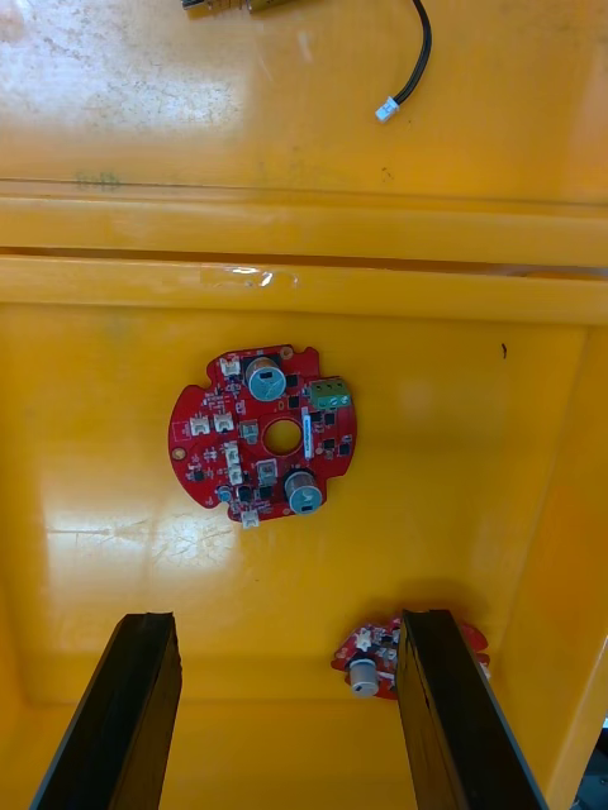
Prompt: What depth does the camera see the round red circuit board located at (218, 443) at (centimetres)? No need to be exact.
Response: 24 cm.

Prompt: How wide does the round red circuit board located at (218, 443) measure (centimetres)? No need to be exact.
Response: 9 cm.

